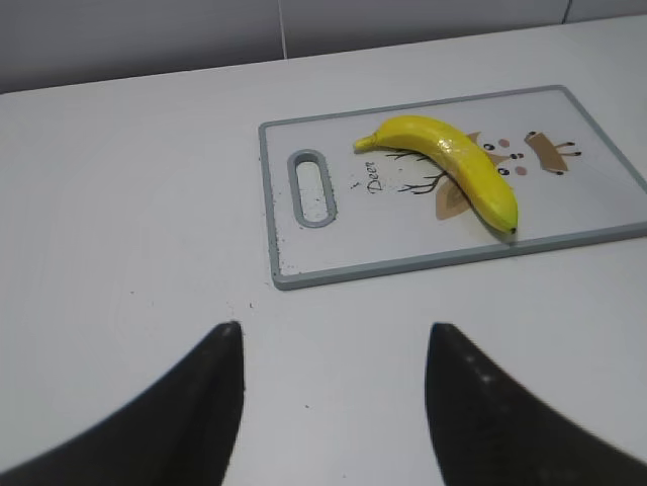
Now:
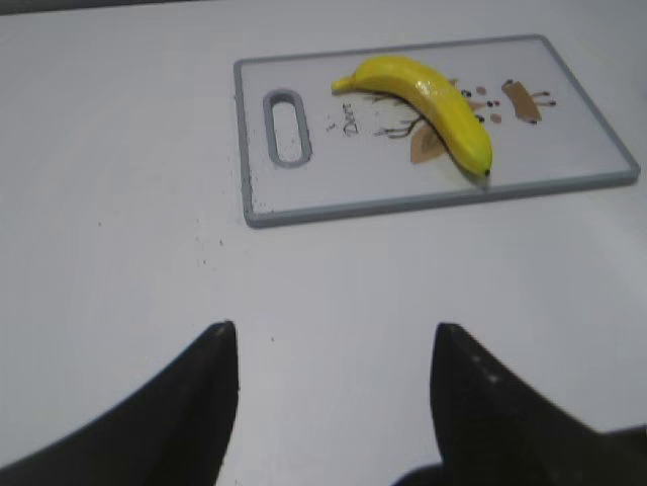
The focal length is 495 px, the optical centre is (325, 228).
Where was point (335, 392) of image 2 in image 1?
[368, 465]
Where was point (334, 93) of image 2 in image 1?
[356, 152]
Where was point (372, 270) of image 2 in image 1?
[402, 332]
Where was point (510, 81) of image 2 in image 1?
[532, 133]
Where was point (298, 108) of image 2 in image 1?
[322, 168]
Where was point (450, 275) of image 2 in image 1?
[482, 336]
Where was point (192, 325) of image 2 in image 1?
hidden
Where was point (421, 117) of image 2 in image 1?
[444, 173]
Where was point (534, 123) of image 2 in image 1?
[560, 173]
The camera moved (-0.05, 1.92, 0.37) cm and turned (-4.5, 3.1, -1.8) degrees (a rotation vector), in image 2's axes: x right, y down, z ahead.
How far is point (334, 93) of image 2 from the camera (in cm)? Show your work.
In image 1: (356, 152)
Lens distortion: small
With the camera's turn undone = (356, 152) rotated by (4.5, -3.1, 1.8) degrees = (332, 112)
Shift in y = 112 - 93 = 19 px
Pixels from centre = 112 - 228 = -116 px
Depth = (focal length * move down - pixels from centre * move ahead) / shift = (495 * 1.92 - (-116) * 0.37) / 19 = (950.4 - (-42.92)) / 19 = 993.32 / 19 = 52.3 cm
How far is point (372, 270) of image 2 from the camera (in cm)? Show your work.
In image 1: (402, 332)
Lens distortion: small
With the camera's turn undone = (402, 332) rotated by (4.5, -3.1, 1.8) degrees = (371, 293)
Shift in y = 293 - 270 = 23 px
Pixels from centre = 293 - 228 = 65 px
Depth = (focal length * move down - pixels from centre * move ahead) / shift = (495 * 1.92 - 65 * 0.37) / 23 = (950.4 - 24.05) / 23 = 926.35 / 23 = 40.3 cm
